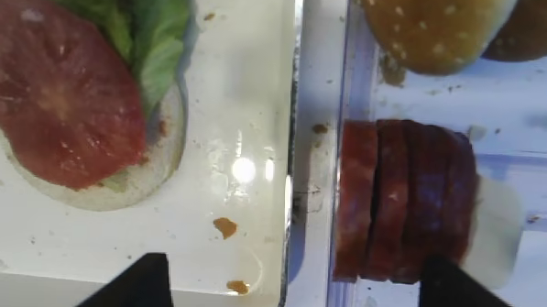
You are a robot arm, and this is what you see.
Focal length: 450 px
How far forward of the tool tip is the tomato slice, along the tool axis? Give it in centimetres.

I'd say 7.6 centimeters.

Compared with the jaws, is the tomato slice on the left or the right?

The tomato slice? left.

To aim the TCP right at the tomato slice, is that up or down in the image?

Should be up.

